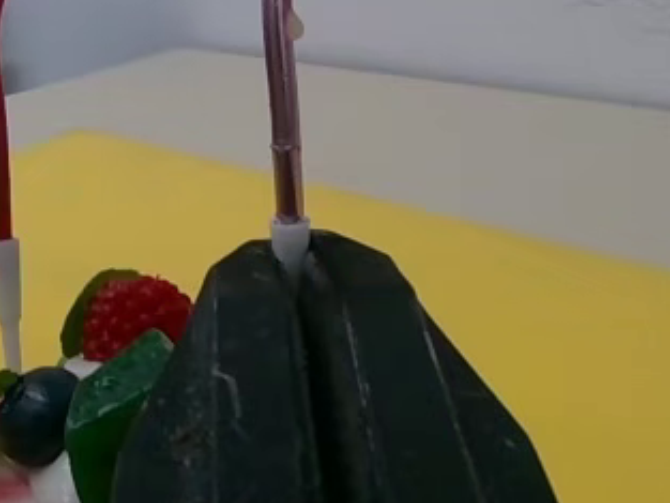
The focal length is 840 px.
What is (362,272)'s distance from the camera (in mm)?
84

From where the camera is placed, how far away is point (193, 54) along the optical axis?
0.838 metres

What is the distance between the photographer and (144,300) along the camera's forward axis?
134mm

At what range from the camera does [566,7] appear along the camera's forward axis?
2.116 ft

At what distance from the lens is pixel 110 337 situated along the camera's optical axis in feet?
0.432

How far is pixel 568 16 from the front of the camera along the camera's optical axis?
0.646 m

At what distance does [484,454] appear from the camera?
0.223ft

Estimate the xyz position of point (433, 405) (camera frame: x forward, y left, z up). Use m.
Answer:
(0.069, -0.008, -0.012)

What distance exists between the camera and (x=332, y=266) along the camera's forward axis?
8.6 centimetres

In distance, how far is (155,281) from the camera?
0.137 metres
